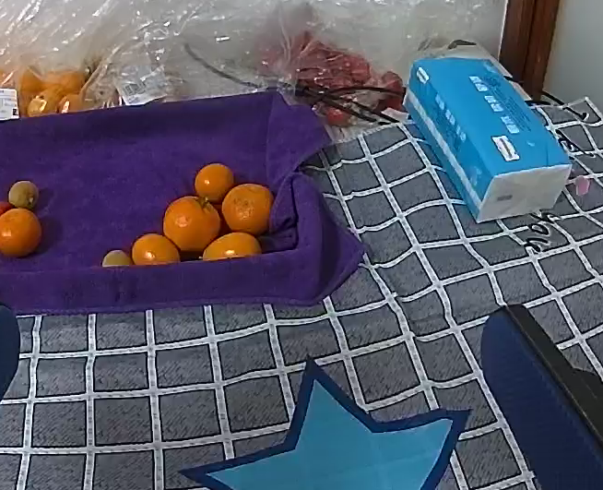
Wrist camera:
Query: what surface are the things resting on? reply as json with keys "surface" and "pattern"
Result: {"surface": "grey cloth", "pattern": "white checked lines"}
Query: Which is closer: the spot at (x=28, y=197), the spot at (x=516, y=345)?
Result: spot at (x=516, y=345)
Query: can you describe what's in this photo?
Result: a purple cloth holds several orange citrus fruits and a couple of smaller brownish round ones, all on a grey and white checked cloth. a blue and white pack sits to the right, and clear plastic bags with fruit or other reddish and orange things are along the back. a blue star shape and dark blue gripper parts show near the bottom.
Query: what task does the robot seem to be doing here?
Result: probably picking or sorting fruit
Query: Checking: how far is the blue star seen at (x=341, y=489) from my camera right now (centimetres)? Leave out the unit.
Result: 31.1
Query: Could you estimate how far the blue tissue box seen at (x=485, y=148) is from the camera (centimetres)? Leave out the unit.
Result: 42.7
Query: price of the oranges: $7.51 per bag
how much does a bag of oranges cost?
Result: $7.51
